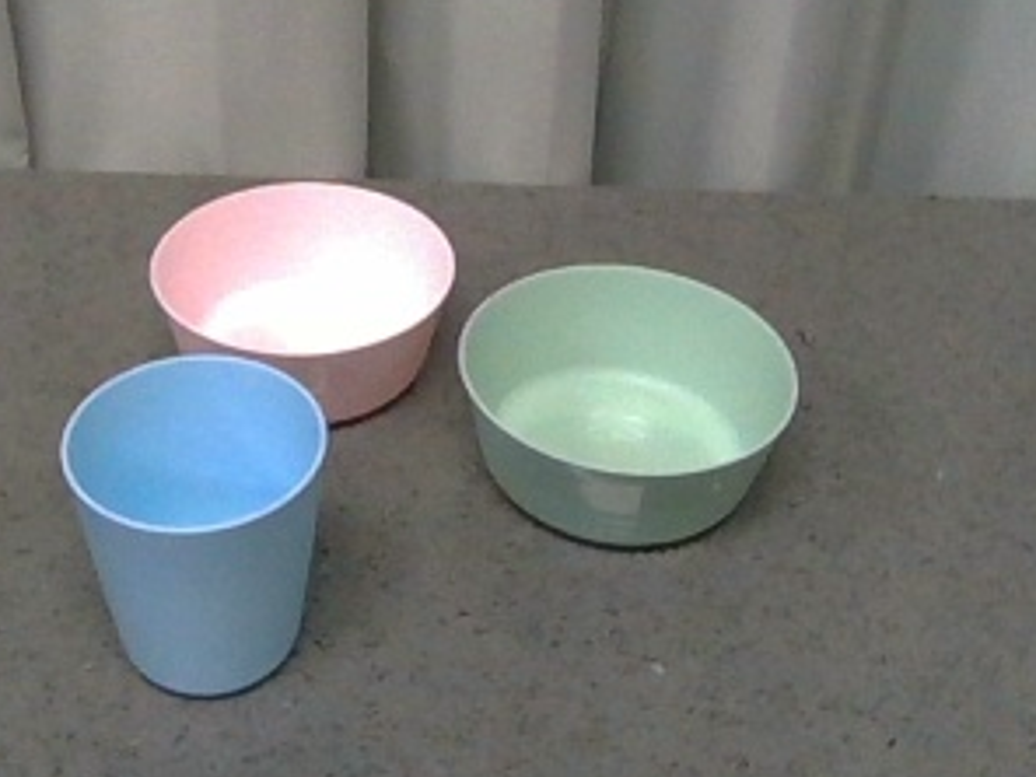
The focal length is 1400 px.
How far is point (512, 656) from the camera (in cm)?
44.0
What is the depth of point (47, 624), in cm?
45.3
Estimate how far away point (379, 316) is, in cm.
58.7
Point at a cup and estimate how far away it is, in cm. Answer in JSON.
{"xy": [197, 449], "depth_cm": 45.0}
